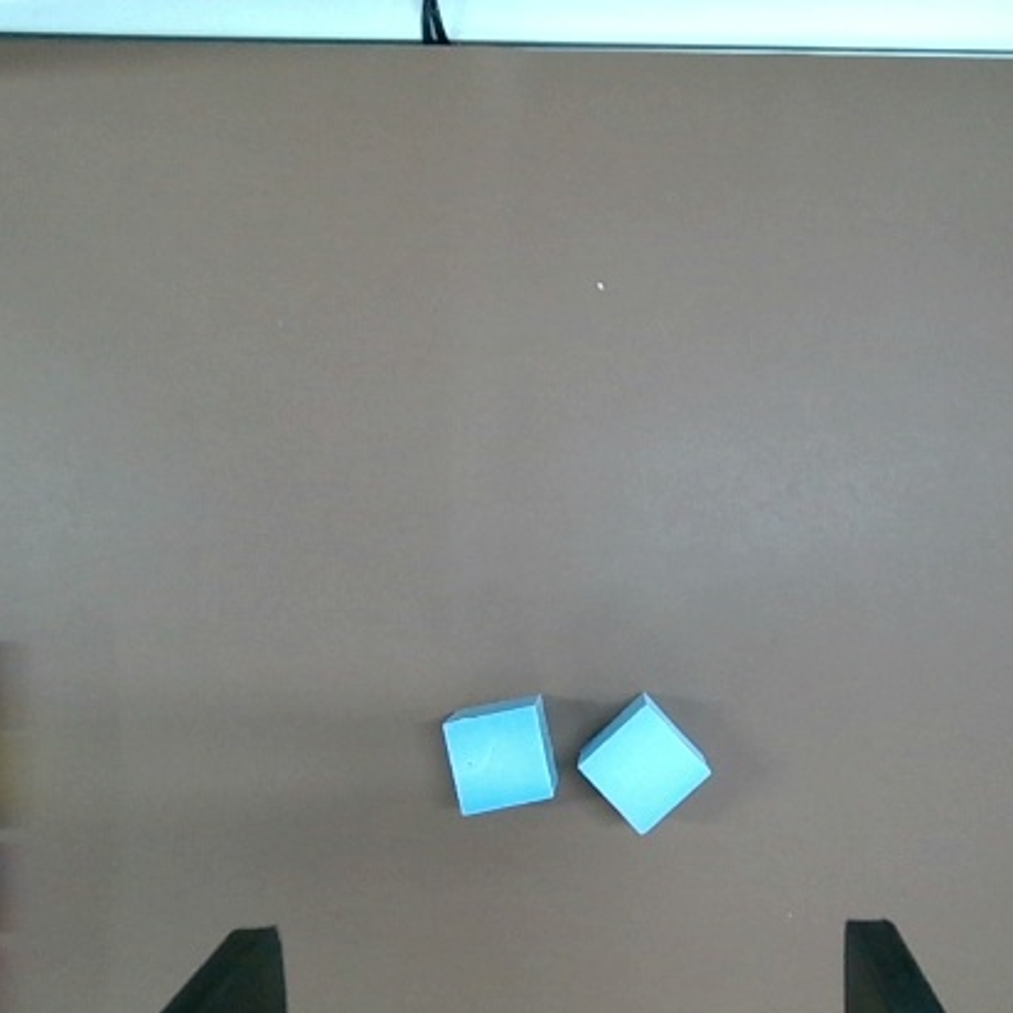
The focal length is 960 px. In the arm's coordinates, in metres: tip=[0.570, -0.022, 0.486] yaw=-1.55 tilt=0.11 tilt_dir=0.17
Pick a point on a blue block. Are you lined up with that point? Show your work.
Blue block: pixel (640, 760)
Spot straight below the gripper: (619, 677)
Error right in the image ~ 0.014 m
Error up in the image ~ -0.049 m
Image right, in the arm's axes = (cos(yaw), sin(yaw)) = (cos(-1.55), sin(-1.55)) = (0.021, -1.000)
Image up, in the arm's axes = (-sin(yaw), cos(yaw)) = (1.000, 0.021)
Move = error right * image right + error up * image up = 0.014 * (0.021, -1.000) + (-0.049) * (1.000, 0.021) = (-0.049, -0.015) m
Target = tip + move = (0.570, -0.022) + (-0.049, -0.015) = (0.521, -0.037) m
Length of the move = sqrt((-0.049)**2 + (-0.015)**2) = 0.051 m
Lined up (within 0.02 m)? 0.051 >= 0.02, so no
